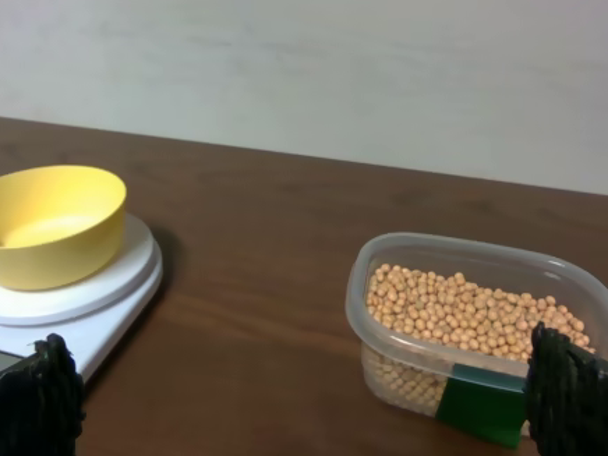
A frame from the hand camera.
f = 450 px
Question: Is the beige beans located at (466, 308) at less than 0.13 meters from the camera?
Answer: no

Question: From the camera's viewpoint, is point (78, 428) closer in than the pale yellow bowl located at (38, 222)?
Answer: yes

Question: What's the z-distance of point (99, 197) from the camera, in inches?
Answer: 14 inches

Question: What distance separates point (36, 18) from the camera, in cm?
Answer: 61 centimeters

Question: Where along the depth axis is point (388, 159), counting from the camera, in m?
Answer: 0.60 meters

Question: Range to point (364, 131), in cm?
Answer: 59 centimeters

